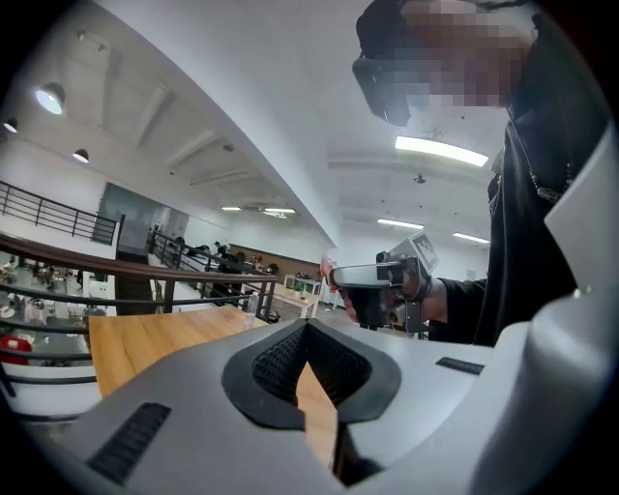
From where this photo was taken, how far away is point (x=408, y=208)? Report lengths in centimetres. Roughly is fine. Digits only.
329
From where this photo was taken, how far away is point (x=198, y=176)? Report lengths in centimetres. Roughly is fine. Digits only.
386
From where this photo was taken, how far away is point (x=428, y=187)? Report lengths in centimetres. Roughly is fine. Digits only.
237
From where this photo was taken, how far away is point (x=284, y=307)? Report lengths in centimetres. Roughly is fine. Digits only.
343
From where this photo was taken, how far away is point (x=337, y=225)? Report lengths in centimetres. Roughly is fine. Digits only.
411
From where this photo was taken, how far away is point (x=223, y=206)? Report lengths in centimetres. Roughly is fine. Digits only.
553
